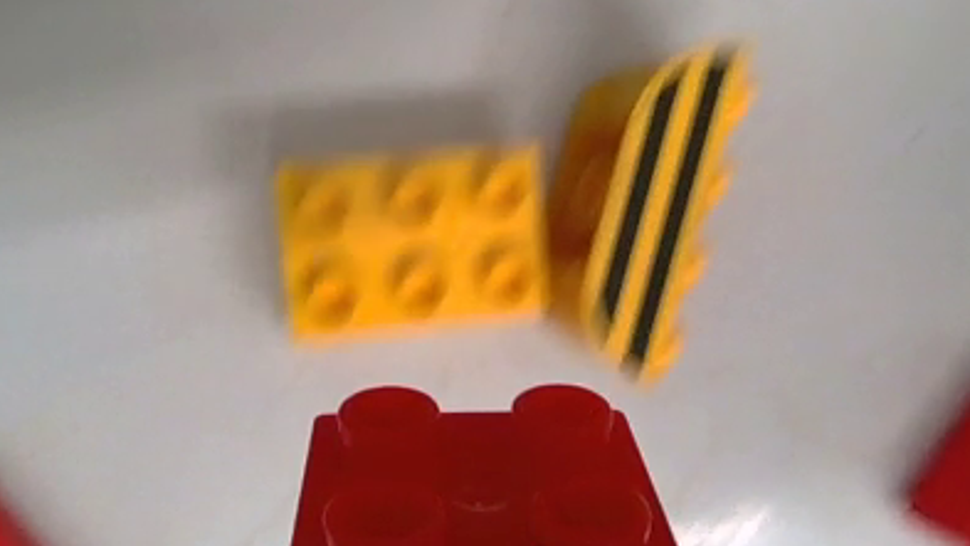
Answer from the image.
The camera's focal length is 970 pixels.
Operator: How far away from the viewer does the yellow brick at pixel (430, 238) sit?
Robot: Approx. 17.5 centimeters
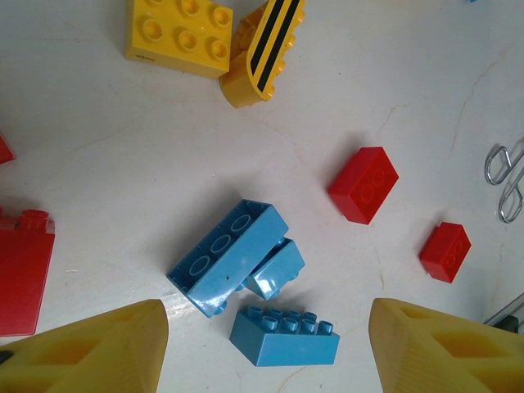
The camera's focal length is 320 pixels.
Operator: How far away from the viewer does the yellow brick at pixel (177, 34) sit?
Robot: Approx. 14.9 centimeters
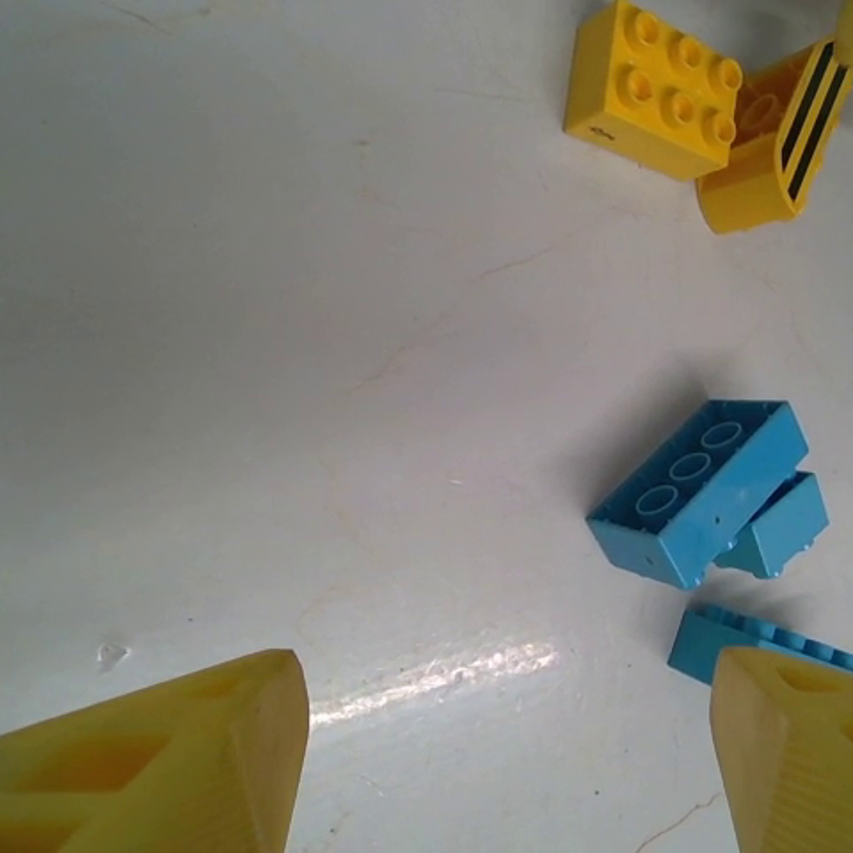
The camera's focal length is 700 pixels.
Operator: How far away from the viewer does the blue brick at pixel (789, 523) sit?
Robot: Approx. 21.0 centimeters
